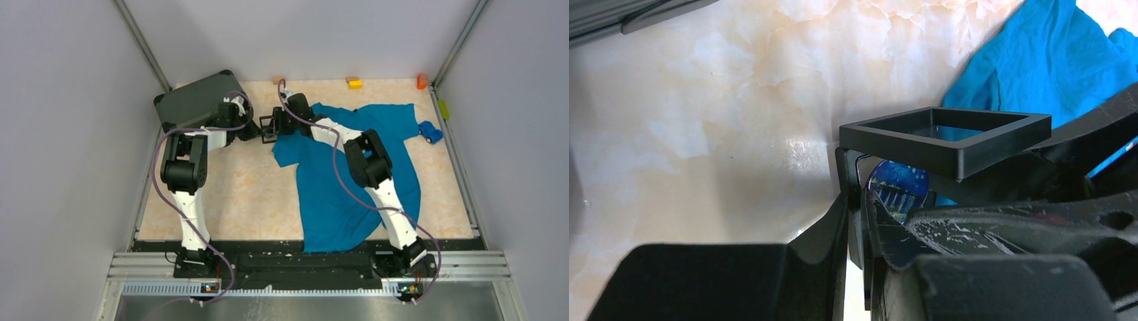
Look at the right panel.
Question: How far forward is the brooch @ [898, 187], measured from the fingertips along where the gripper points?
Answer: 9 millimetres forward.

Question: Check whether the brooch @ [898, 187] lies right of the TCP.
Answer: Yes

